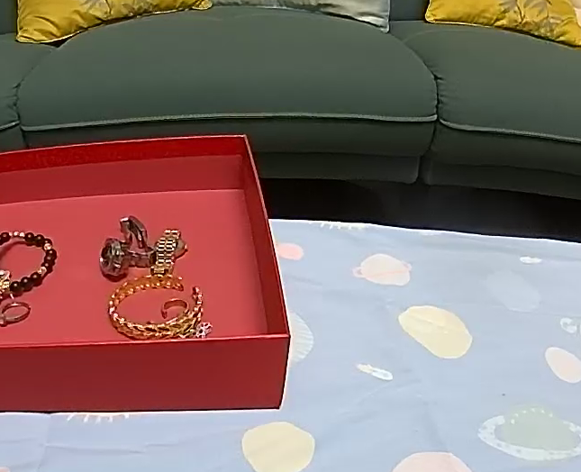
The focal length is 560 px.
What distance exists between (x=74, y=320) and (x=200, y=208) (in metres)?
0.151

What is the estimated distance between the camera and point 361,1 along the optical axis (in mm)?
1163

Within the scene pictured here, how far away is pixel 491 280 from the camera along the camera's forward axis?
38.3 centimetres

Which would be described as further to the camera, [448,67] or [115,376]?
[448,67]

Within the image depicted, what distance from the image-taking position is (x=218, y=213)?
431 mm

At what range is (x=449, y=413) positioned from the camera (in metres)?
0.279

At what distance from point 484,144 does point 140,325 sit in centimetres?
78.4

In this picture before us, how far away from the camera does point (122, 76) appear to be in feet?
2.842

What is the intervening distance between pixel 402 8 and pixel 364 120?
53.8cm

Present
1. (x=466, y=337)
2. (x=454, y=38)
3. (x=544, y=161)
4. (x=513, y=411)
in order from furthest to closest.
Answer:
1. (x=454, y=38)
2. (x=544, y=161)
3. (x=466, y=337)
4. (x=513, y=411)

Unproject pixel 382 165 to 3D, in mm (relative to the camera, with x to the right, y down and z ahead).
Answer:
(168, -129, 990)

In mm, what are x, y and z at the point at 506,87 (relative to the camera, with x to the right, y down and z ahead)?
(399, -274, 926)

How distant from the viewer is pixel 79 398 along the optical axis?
0.822ft

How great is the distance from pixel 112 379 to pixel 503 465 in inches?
7.96

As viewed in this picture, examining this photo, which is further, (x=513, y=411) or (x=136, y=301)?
(x=136, y=301)

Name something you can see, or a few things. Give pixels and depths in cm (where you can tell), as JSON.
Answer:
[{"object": "watch", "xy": [127, 253], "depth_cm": 36.2}, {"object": "dark bead bracelet", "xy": [21, 259]}, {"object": "small ring", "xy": [12, 316]}, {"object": "red tray", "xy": [64, 379], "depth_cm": 24.2}, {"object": "gold bangle", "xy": [156, 313]}]

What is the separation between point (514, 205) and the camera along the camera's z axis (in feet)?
3.814

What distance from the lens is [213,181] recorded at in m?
0.457
